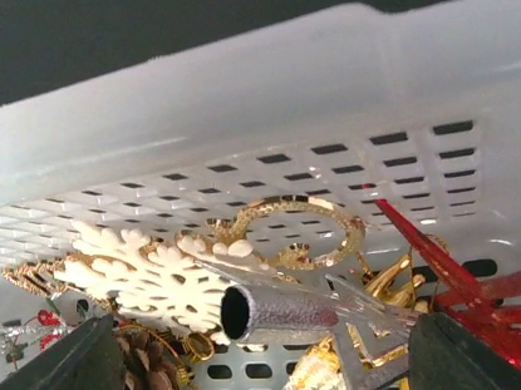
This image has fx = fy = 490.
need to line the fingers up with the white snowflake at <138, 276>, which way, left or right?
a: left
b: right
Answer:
a
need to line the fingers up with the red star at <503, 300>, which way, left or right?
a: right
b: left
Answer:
a
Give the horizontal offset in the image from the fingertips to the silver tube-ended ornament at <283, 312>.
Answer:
right by 0.4 cm
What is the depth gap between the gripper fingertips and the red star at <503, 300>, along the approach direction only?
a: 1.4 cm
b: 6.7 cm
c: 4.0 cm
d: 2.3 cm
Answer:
c
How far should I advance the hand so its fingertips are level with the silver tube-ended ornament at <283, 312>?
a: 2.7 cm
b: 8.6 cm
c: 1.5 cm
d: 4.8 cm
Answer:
c
